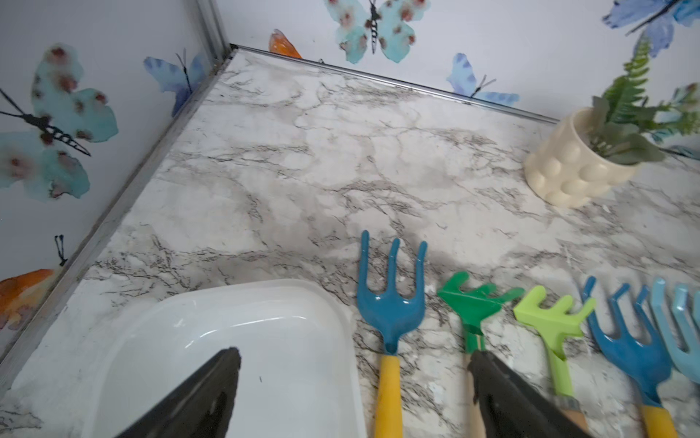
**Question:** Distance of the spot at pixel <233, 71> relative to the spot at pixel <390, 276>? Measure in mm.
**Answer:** About 390 millimetres.

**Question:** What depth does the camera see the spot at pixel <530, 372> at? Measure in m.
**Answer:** About 0.248 metres.

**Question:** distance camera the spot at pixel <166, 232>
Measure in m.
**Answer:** About 0.265 metres.

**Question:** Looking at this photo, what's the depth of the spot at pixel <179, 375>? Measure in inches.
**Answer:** About 8.4 inches.

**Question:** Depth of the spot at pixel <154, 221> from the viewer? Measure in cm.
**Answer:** About 26.9 centimetres.

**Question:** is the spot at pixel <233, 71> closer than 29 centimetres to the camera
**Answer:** No.

